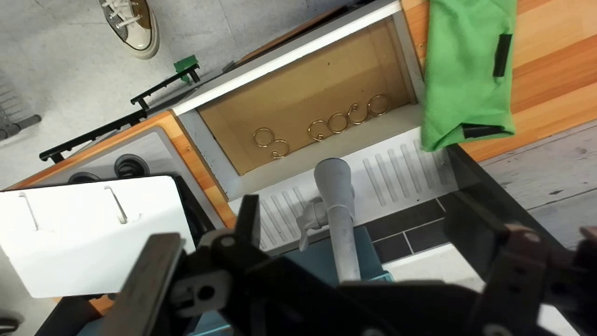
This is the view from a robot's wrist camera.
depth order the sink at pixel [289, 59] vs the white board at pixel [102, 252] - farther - the white board
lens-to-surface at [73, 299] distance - 0.626 m
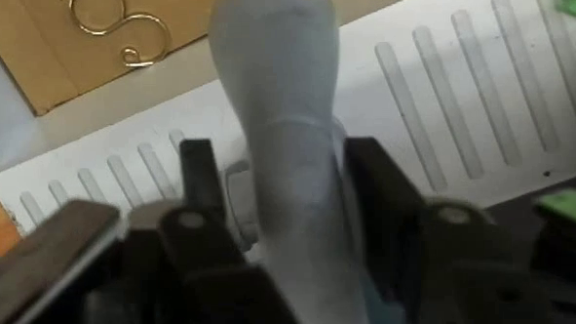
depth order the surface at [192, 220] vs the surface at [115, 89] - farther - the surface at [115, 89]
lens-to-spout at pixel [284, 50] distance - 0.193 m
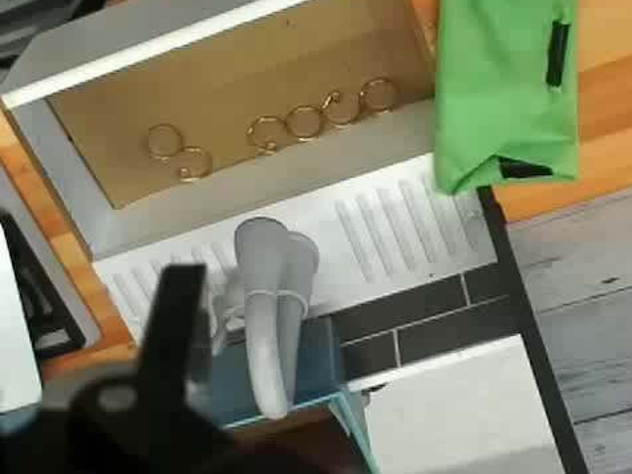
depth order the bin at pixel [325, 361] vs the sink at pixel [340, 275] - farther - the sink
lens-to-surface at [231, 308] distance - 0.817 m
